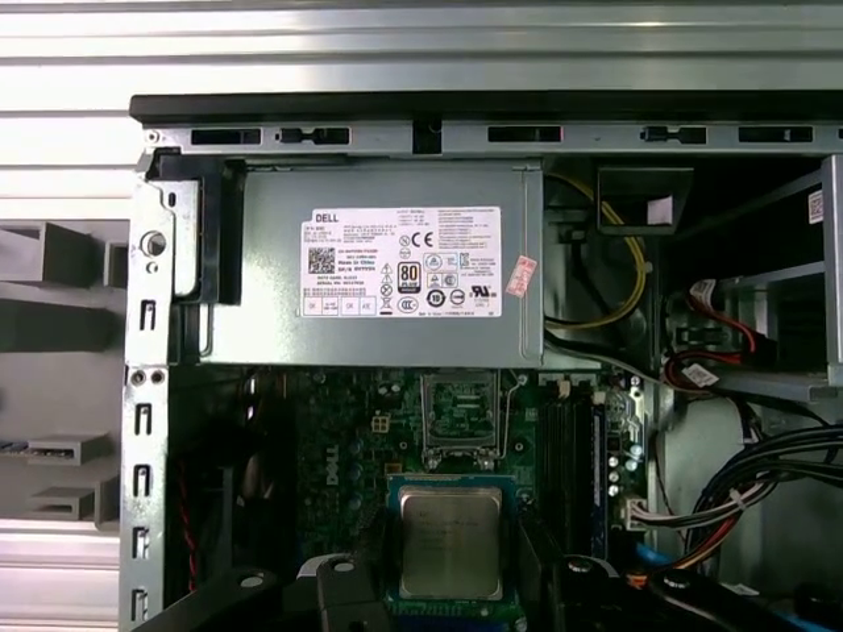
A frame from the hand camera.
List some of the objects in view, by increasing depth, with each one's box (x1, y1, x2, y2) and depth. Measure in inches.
- black cable bundle: [688, 425, 843, 549], 10.6 in
- red cable: [694, 517, 738, 566], 10.8 in
- yellow cable: [545, 172, 647, 330], 11.0 in
- red cable: [664, 350, 740, 391], 12.2 in
- green motherboard: [288, 370, 540, 560], 13.2 in

